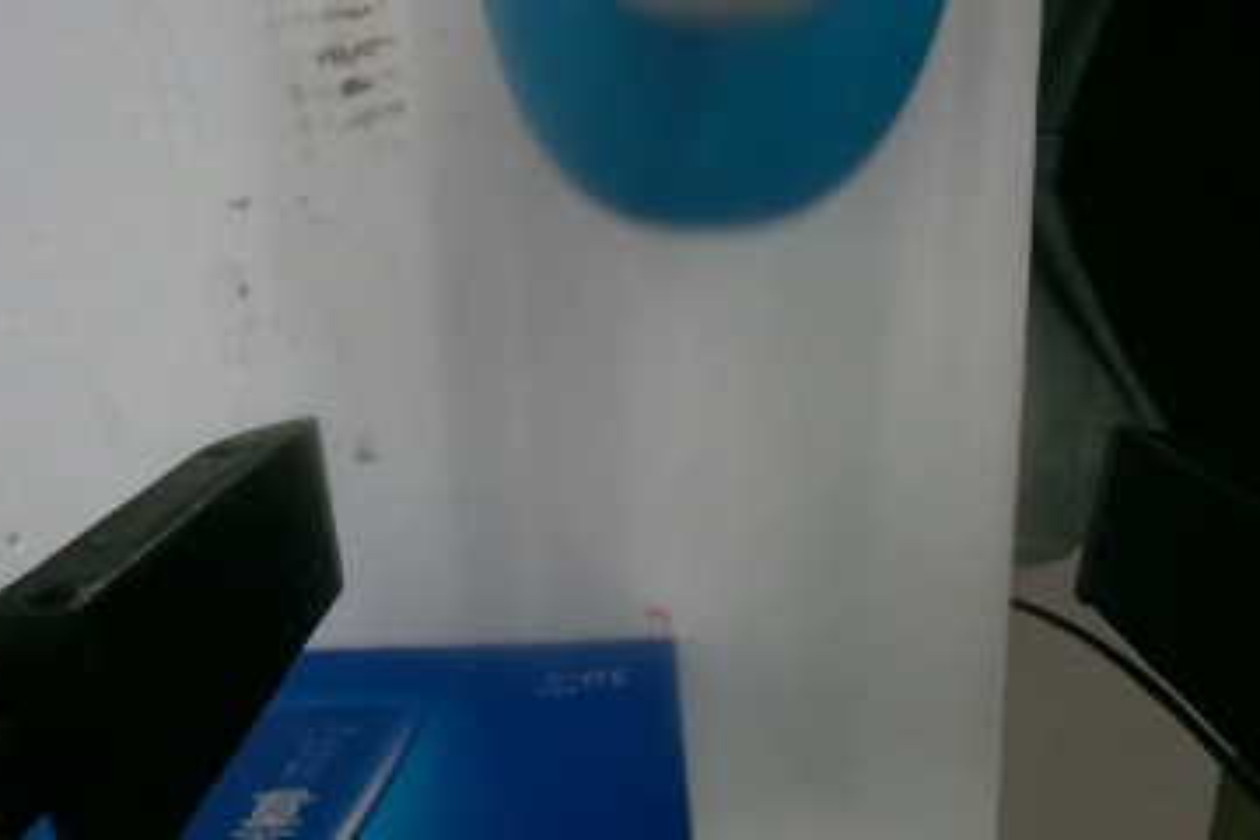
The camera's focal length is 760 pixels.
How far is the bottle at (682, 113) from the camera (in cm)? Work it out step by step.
Real size ~ 13.0 cm
Edges: (523, 113), (894, 113)
Size in the image = 894 - 523 = 371 px
Depth = focal length * real size / size in the image = 760 * 13.0 / 371 = 26.6 cm
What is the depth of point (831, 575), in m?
0.306
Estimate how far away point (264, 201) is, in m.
0.276
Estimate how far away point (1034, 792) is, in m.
1.027
